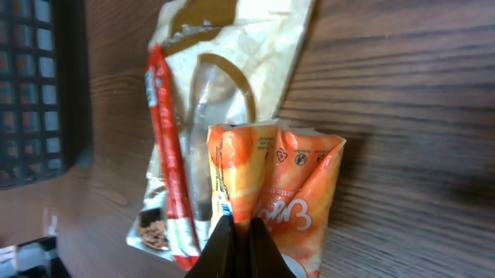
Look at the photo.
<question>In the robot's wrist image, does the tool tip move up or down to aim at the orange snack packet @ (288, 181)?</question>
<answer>up</answer>
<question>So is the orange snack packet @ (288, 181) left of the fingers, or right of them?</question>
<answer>right</answer>
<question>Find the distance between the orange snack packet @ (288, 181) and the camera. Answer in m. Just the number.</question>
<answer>0.10</answer>
